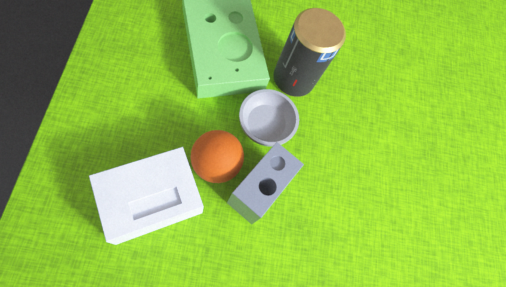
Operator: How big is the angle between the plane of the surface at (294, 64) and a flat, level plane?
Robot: 90 degrees
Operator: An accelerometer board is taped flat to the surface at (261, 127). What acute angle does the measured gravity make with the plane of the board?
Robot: 90 degrees
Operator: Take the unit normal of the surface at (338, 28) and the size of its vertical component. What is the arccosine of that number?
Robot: 0 degrees
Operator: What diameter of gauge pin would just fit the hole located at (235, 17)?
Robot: 1 in
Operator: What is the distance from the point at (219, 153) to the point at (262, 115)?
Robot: 5 in
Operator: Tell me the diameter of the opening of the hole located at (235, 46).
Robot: 2 in
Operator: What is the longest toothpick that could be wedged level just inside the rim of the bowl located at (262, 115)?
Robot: 3 in
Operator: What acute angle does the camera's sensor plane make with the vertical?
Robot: 68 degrees
